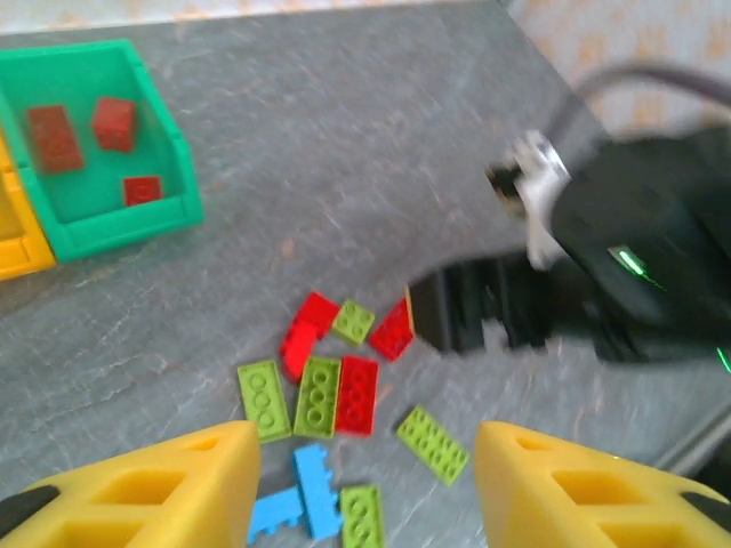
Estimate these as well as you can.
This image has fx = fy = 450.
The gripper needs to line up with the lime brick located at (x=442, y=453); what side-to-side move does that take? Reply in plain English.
About 6.8 cm to the right, I think.
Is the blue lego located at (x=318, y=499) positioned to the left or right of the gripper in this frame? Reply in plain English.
left
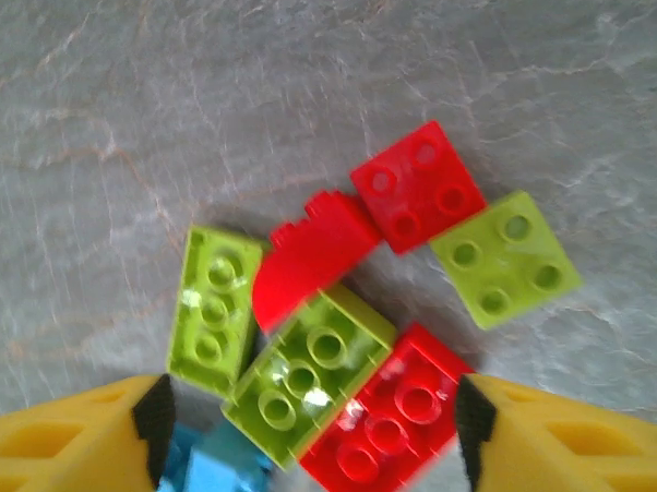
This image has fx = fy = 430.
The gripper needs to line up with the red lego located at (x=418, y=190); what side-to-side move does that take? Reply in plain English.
About 3.2 cm to the right, I think.
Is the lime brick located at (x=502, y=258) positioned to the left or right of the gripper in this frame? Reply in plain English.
right
